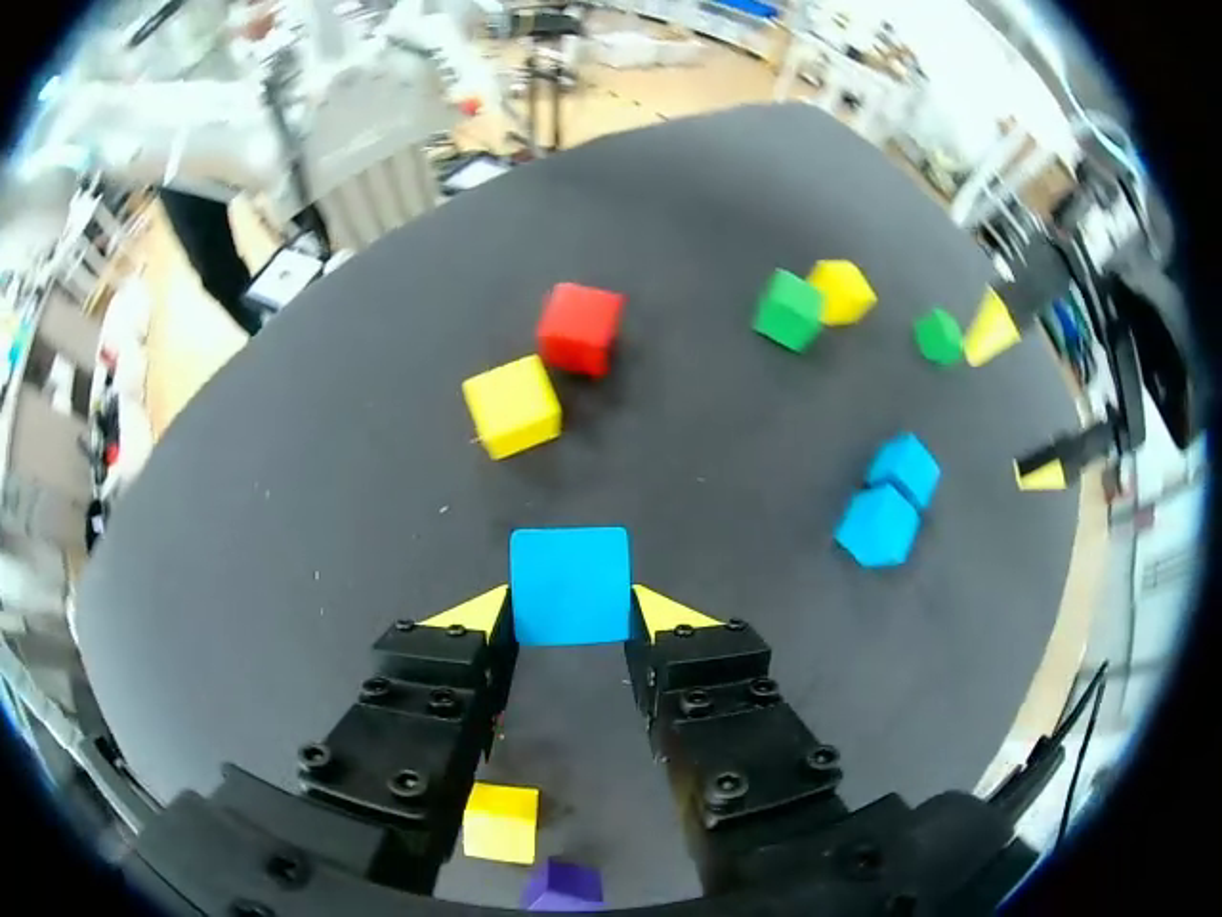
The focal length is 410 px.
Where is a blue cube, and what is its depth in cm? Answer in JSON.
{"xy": [569, 574], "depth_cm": 9.6}
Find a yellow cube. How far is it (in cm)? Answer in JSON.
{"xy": [510, 400], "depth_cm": 16.0}
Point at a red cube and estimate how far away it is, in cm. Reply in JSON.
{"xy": [579, 323], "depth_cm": 17.4}
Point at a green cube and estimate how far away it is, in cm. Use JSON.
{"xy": [791, 304], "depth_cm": 18.6}
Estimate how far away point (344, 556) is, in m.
0.168
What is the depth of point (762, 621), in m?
0.164
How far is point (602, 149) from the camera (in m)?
0.264
